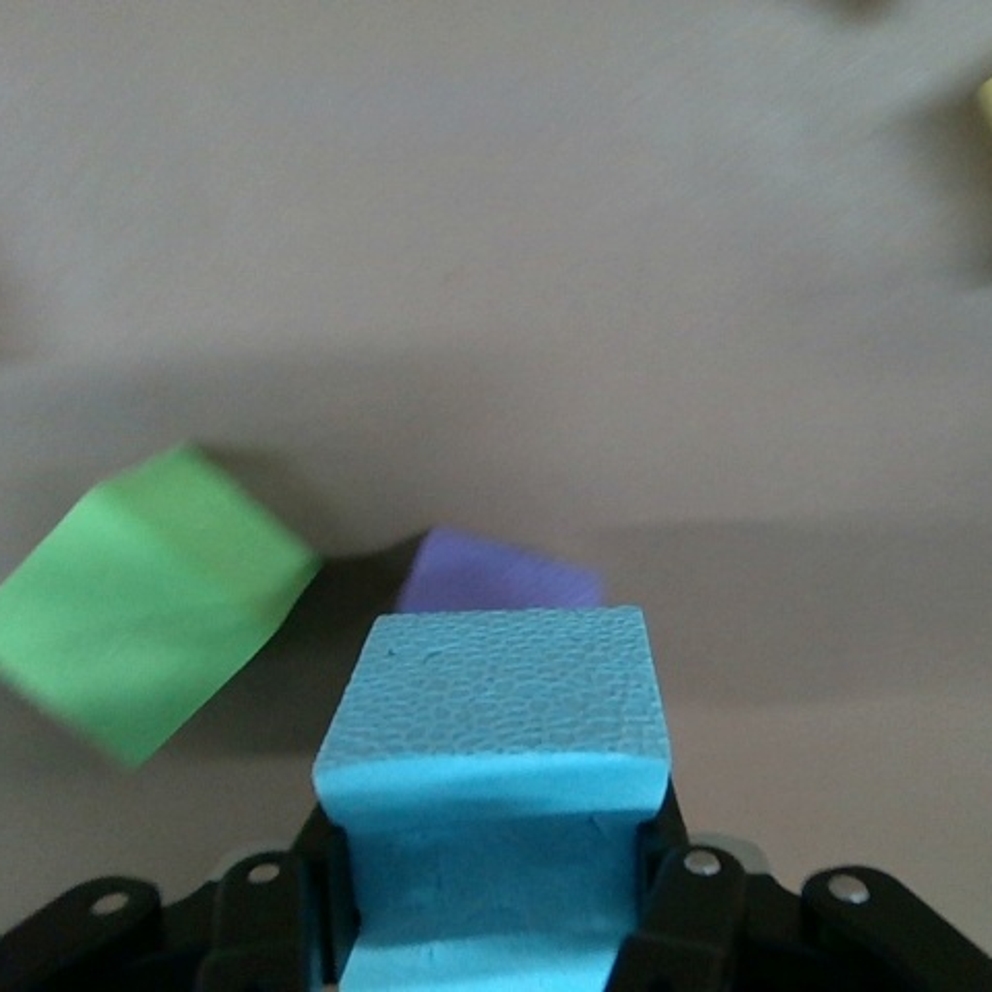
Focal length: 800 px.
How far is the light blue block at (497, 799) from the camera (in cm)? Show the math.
Real size ≈ 5.4 cm
Edges: (321, 799), (662, 799)
Size in the image = 662 - 321 = 341 px
Distance = focal length × real size / size in the image = 800 × 5.4 / 341 = 12.7 cm
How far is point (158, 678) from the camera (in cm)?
21.8
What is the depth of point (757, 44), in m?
0.228
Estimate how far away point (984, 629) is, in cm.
28.4
